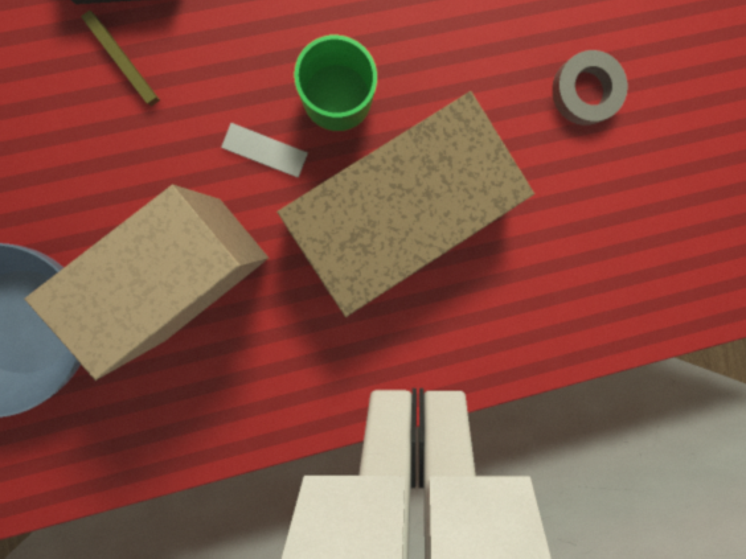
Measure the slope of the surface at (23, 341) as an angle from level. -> 0 deg.
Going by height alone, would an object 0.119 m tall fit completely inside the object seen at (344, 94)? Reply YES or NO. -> NO.
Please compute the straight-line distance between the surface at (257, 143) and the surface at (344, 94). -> 0.079 m.
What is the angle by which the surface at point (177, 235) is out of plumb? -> 90 deg.
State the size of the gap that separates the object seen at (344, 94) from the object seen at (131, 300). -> 0.095 m.
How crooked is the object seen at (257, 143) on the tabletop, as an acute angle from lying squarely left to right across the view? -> 21 deg.
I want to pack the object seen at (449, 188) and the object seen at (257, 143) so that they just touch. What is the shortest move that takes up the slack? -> 0.021 m.
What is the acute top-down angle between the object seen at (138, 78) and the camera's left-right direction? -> 53 deg.
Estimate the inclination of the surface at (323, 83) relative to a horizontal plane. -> 0 deg.
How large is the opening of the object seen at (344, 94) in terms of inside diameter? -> 0.052 m.
